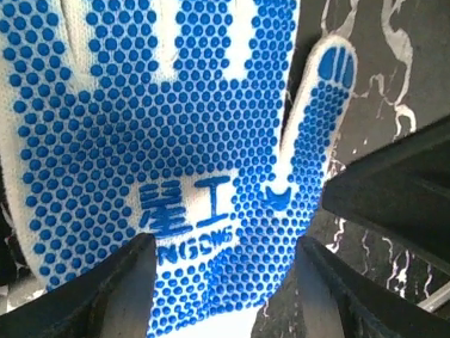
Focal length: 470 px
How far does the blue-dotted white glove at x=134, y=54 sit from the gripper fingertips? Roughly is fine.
6 centimetres
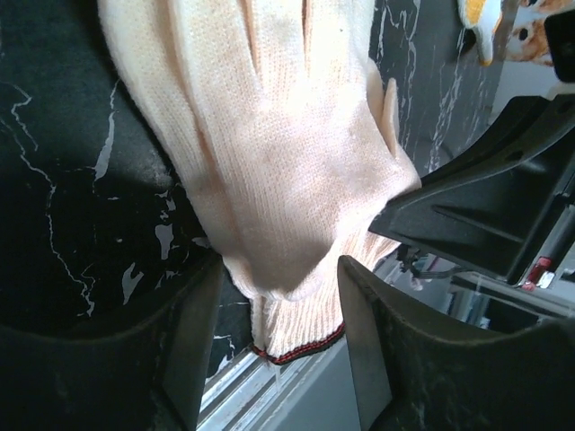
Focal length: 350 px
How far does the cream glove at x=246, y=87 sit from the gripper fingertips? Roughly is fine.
7 centimetres
